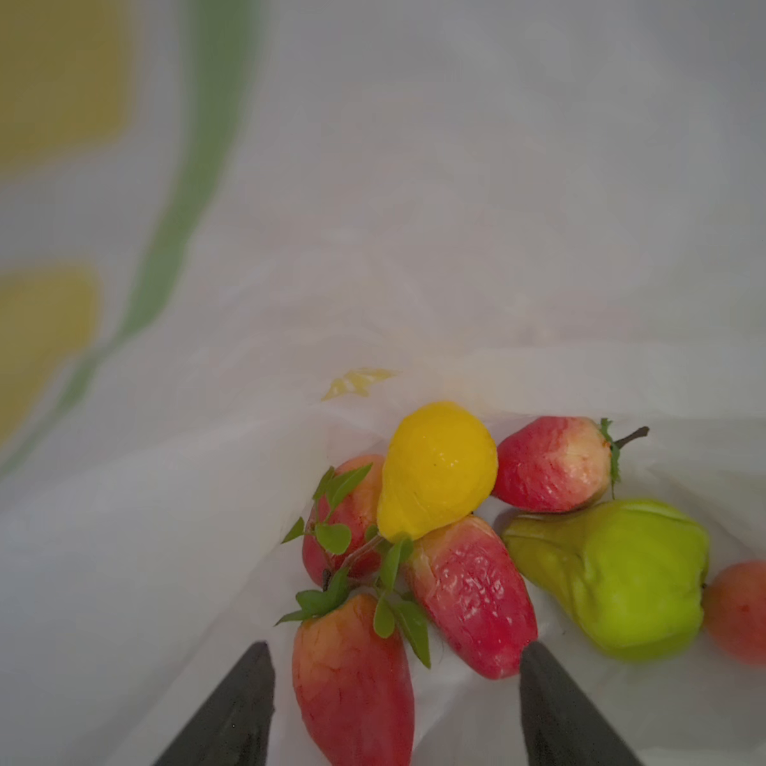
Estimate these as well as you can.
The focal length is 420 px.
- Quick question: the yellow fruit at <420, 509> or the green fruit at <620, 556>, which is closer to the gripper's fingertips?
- the yellow fruit
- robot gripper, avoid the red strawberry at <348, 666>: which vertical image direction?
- up
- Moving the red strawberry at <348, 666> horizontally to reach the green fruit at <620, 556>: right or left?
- right
